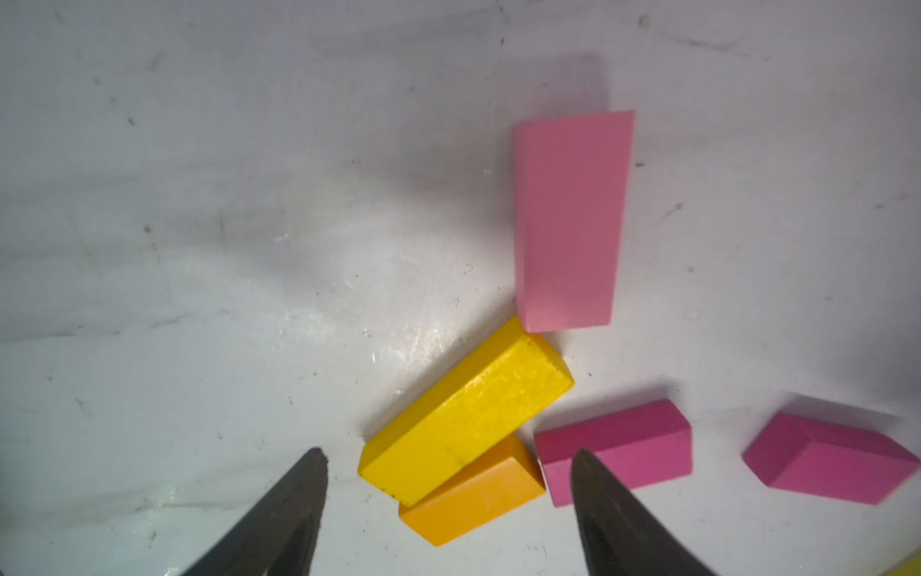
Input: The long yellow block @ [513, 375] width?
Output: 0.031 m
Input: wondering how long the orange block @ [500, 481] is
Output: 0.062 m
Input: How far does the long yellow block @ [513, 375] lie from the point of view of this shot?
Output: 0.113 m
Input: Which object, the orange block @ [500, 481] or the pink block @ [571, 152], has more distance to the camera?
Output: the orange block
